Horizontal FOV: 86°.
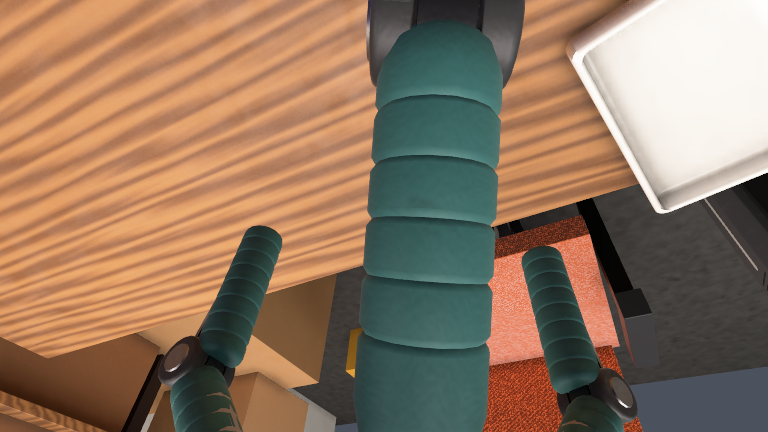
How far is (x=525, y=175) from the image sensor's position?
1.415ft

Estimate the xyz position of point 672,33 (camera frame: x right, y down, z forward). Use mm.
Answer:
(225, -142, 321)

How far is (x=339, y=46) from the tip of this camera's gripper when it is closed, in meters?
0.257

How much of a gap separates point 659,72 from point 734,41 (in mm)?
52

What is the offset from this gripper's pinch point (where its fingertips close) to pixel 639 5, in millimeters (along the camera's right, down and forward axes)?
(175, -140, 165)

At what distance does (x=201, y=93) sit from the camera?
38.5cm

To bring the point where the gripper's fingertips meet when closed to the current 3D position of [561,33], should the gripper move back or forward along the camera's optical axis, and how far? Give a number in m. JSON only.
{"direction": "forward", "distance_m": 0.199}

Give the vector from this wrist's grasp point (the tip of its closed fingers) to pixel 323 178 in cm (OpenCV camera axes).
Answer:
(-7.3, -3.0, 31.9)

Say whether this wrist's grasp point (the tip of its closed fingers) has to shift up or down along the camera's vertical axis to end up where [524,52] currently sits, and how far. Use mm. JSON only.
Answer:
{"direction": "up", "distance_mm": 125}

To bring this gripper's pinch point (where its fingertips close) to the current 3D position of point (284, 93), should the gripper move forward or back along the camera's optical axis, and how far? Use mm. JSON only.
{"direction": "forward", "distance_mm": 250}

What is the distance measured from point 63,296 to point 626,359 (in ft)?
8.058

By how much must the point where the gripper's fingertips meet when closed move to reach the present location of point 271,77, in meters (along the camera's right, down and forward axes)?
(-0.108, -0.114, 0.239)

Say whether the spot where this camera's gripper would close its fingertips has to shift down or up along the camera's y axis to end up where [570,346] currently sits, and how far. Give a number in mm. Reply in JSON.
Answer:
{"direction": "down", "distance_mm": 47}

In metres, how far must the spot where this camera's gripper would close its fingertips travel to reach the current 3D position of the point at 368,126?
0.281

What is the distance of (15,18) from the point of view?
345mm

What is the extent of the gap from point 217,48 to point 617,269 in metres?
0.932

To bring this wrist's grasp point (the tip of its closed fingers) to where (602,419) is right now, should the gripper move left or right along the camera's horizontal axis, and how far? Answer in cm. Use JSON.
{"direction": "right", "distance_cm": 4.7}

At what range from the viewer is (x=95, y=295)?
640 millimetres

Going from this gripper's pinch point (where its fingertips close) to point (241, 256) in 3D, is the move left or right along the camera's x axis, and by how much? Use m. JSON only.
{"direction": "left", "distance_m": 0.054}

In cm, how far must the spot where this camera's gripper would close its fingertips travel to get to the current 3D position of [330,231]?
38.6
